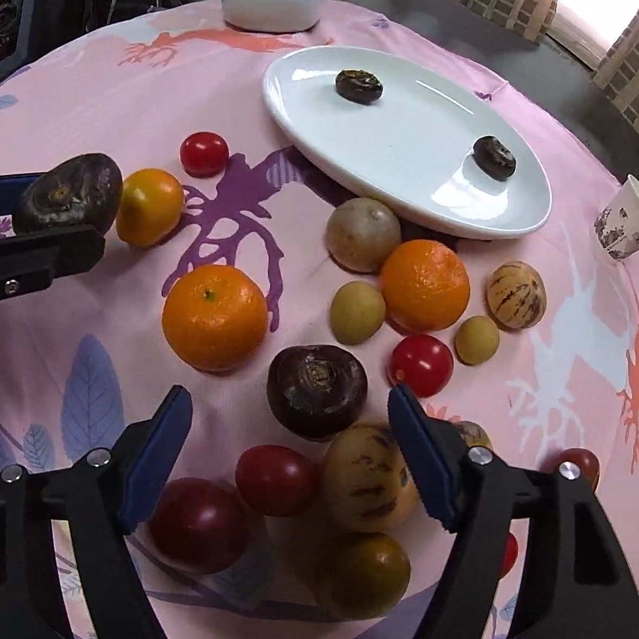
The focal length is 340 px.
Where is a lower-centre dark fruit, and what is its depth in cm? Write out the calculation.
Location: (318, 390)
Endpoints: (266, 393), (367, 393)
Size in the image = 367 - 266 = 101 px
Physical size ≈ 4.1 cm
Distance from the camera = focal length · physical size / size in the image = 340 · 4.1 / 101 = 13.8 cm
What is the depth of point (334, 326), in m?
0.16
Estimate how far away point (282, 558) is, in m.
0.11
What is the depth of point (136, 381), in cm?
14.0
